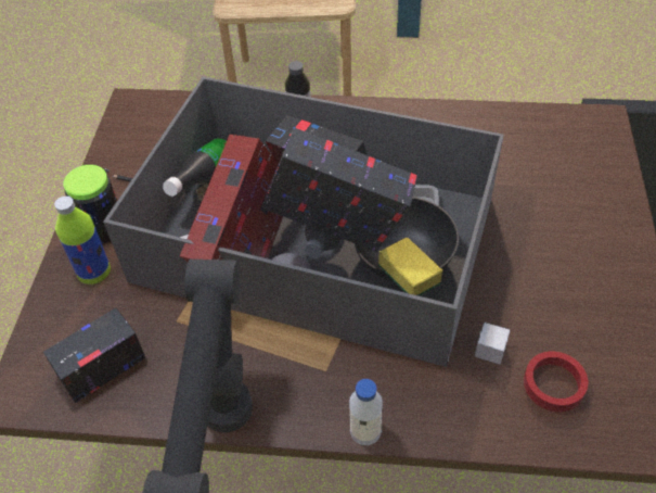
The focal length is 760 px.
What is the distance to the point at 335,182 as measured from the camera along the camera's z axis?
3.779ft

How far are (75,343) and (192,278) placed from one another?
0.966ft

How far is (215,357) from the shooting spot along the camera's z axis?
1.03 m

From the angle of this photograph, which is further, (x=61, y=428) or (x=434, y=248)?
(x=434, y=248)

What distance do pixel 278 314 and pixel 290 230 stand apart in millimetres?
211

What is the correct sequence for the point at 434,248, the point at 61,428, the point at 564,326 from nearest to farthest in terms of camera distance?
1. the point at 61,428
2. the point at 564,326
3. the point at 434,248

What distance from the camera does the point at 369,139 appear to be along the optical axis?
58.63 inches

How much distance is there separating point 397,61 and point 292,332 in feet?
5.92

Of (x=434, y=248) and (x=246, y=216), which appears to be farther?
(x=434, y=248)

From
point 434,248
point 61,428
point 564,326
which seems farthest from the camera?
point 434,248

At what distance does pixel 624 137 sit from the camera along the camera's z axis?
1.61m

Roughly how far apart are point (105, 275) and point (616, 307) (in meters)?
0.92

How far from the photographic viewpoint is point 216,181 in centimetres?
127.6

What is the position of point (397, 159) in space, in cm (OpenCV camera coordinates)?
(13.7, -17.3, 150.5)

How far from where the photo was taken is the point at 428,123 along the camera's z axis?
1409 millimetres

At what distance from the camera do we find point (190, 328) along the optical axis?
104.2 cm

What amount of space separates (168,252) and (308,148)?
0.32 m

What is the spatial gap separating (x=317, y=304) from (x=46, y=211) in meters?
1.50

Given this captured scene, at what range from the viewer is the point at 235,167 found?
50.16 inches

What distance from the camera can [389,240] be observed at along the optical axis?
1436 millimetres

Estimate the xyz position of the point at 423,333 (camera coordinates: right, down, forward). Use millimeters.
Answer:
(153, 140, 1222)

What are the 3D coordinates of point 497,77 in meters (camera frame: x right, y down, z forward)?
(0.623, -0.621, 2.803)
